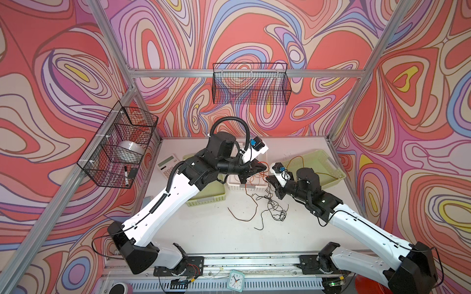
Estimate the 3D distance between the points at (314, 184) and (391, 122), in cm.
53.2
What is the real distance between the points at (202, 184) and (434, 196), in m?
0.78
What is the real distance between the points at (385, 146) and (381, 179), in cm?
15.7
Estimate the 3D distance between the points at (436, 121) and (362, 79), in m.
0.44
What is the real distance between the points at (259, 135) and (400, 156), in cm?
76.4
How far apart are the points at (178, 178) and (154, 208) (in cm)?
8.6
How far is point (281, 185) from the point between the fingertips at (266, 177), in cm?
10.6
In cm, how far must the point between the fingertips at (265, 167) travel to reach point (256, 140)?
13.9
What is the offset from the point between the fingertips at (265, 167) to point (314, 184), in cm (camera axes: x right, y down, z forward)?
14.7, 5.0, -5.2
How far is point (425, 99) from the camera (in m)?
0.65
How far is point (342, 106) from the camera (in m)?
1.11
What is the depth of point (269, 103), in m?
1.09
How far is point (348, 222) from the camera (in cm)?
50.3
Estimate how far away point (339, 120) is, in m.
1.16
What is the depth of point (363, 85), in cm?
97.2
